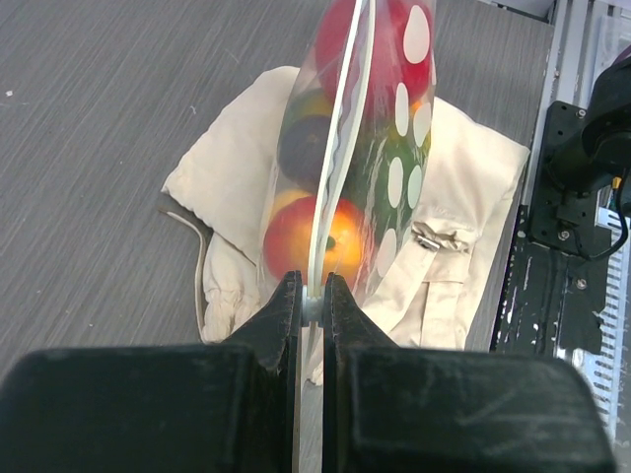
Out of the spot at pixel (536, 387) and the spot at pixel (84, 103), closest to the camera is the spot at pixel (536, 387).
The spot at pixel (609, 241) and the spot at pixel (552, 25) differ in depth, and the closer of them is the spot at pixel (609, 241).
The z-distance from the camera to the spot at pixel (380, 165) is 21 centimeters.
